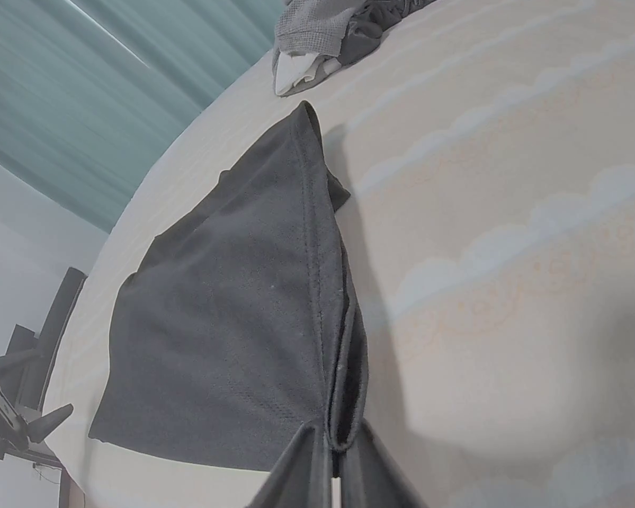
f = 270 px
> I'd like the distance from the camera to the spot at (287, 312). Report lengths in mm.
117mm
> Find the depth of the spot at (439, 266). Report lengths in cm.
9.7cm
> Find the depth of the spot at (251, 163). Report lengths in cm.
20.0cm
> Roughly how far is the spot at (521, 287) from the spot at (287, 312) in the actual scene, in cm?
9.1cm
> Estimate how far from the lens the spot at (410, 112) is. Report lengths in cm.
16.2cm
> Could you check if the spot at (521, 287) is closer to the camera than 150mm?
Yes
